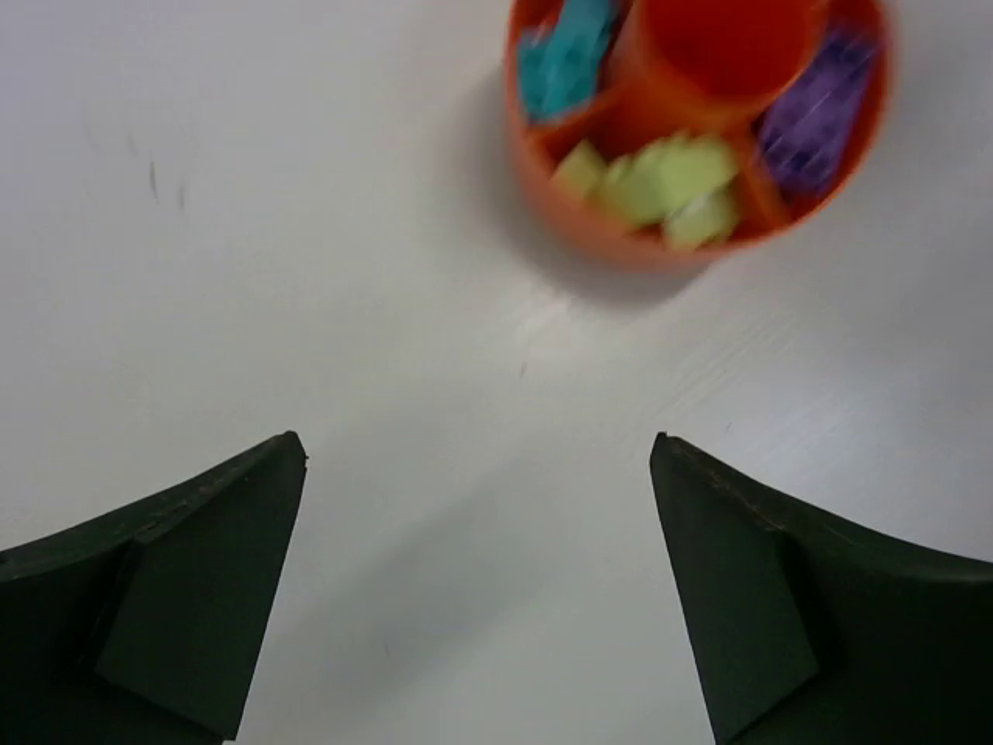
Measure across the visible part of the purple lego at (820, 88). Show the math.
True size ≈ 6.4 cm
Opposite edges: (783, 189), (842, 32)
Size in pixels = √((842 − 783)² + (189 − 32)²) = 168 px
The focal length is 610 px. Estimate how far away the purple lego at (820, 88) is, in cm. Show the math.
Depth = focal length × true size ÷ size in pixels = 610 × 6.4 ÷ 168 = 23.2 cm
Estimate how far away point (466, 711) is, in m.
0.327
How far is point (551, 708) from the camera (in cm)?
32.8
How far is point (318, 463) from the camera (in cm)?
32.6
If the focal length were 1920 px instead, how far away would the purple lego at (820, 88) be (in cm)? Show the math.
Depth = focal length × true size ÷ size in pixels = 1920 × 6.4 ÷ 168 = 73.1 cm
